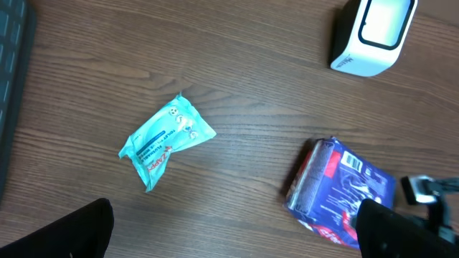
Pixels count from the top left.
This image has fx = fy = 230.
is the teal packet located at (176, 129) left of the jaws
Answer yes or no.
yes
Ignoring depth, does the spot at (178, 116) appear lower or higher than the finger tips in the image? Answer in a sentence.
In the image, the spot at (178, 116) appears higher than the finger tips.
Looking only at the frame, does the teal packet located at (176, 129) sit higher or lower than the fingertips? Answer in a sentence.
The teal packet located at (176, 129) is higher in the frame.
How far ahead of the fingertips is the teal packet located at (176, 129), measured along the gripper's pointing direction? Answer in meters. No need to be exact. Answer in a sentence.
Moving straight along its axis, the tool tip reaches the level of the teal packet located at (176, 129) after 0.22 meters.
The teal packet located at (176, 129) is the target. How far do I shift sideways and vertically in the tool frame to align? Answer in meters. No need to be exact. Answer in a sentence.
It's 0.08 meters to the left and 0.07 meters down in the gripper's frame.
